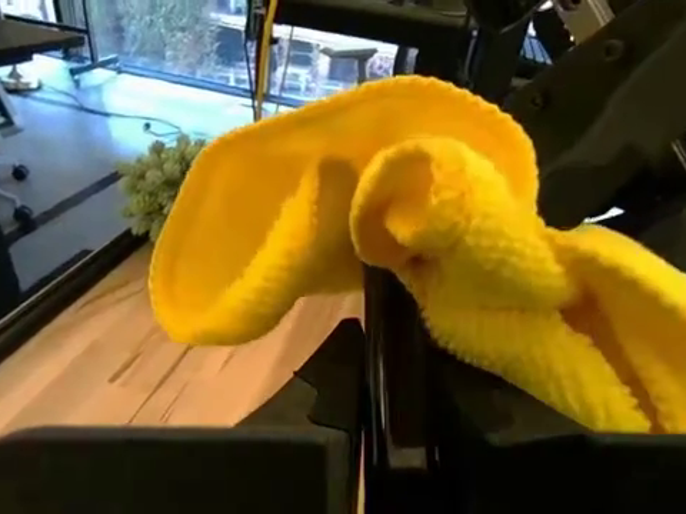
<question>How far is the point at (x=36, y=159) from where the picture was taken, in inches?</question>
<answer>Roughly 107.1 in.</answer>
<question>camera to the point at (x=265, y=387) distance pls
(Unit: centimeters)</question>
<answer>Roughly 45.8 cm.</answer>
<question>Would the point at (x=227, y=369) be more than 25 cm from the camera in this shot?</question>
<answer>Yes.</answer>
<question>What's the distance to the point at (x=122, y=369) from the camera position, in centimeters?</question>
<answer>Roughly 45.3 cm.</answer>
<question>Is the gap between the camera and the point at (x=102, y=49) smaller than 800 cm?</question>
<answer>Yes.</answer>
